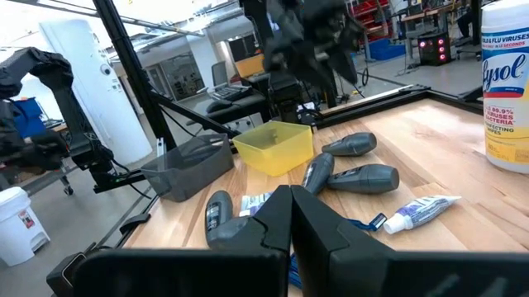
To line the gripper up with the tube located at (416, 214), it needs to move 16.9 centimeters to the right.
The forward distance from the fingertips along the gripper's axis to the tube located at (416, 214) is 17.3 centimeters.
